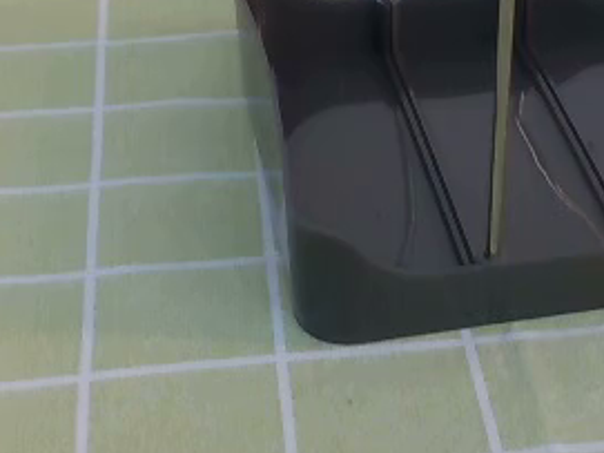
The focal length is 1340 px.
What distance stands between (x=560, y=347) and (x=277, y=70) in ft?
0.504

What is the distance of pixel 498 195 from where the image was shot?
40.5 centimetres

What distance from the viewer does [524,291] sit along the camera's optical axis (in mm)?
357

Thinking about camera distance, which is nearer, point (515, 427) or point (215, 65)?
point (515, 427)

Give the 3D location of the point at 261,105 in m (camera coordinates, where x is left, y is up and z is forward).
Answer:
(0.012, 0.038, 0.428)

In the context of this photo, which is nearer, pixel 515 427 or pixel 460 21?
pixel 515 427

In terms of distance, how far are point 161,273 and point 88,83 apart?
106 millimetres

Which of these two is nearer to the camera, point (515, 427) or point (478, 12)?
point (515, 427)

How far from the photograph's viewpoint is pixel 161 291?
1.245 feet

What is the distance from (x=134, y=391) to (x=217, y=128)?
12.0 centimetres

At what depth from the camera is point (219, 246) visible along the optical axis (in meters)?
0.394

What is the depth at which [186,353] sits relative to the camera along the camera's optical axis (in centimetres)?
35.9

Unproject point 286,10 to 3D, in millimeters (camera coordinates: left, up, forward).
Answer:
(5, 73, 456)

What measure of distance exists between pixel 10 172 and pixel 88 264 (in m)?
0.054

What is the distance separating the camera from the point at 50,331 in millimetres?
368

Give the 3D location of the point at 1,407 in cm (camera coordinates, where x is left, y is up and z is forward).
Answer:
(7.4, -4.5, 34.7)

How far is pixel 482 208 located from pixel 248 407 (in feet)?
0.341

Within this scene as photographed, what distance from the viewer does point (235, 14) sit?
50.0cm

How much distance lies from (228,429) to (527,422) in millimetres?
74

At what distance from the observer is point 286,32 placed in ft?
1.500

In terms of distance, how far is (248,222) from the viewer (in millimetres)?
402
